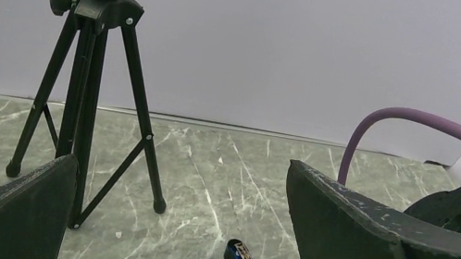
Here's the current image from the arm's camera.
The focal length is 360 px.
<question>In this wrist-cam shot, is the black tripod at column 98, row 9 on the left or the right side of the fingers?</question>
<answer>left</answer>
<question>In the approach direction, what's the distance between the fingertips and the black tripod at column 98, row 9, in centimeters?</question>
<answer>16.9</answer>
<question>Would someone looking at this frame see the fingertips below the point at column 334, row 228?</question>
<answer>no</answer>
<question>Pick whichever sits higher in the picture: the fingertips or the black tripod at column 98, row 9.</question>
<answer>the black tripod at column 98, row 9</answer>
